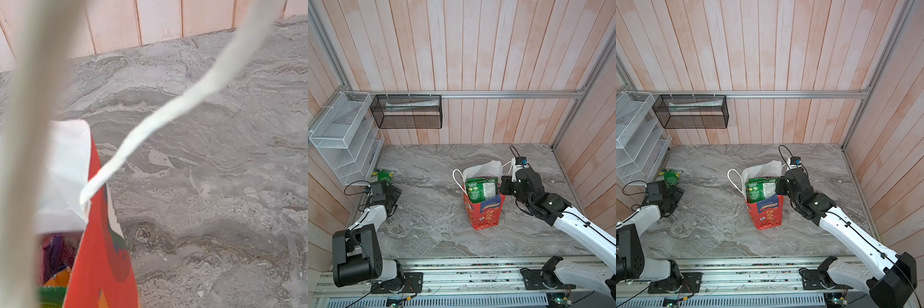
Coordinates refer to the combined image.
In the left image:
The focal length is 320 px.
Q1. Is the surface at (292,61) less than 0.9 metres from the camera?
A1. yes

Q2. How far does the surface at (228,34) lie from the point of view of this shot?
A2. 0.547 metres

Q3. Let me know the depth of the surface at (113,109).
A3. 0.489 metres

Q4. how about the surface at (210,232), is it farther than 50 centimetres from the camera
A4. no

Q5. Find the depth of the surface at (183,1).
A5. 0.518 metres

